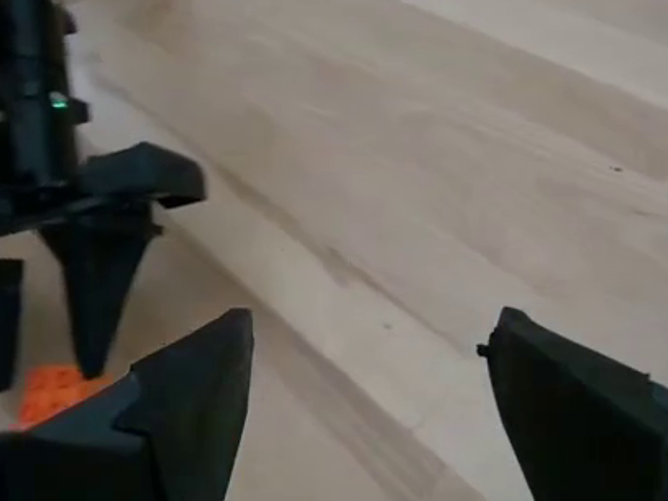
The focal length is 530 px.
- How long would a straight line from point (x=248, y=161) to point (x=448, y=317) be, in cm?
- about 16.5 cm
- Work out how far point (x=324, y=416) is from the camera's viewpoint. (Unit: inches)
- about 10.2 in
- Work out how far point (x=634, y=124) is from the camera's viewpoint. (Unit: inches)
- about 12.0 in
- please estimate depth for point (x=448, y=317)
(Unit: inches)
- about 10.6 in
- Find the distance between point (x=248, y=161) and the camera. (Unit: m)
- about 0.347 m
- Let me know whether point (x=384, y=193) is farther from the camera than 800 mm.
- no
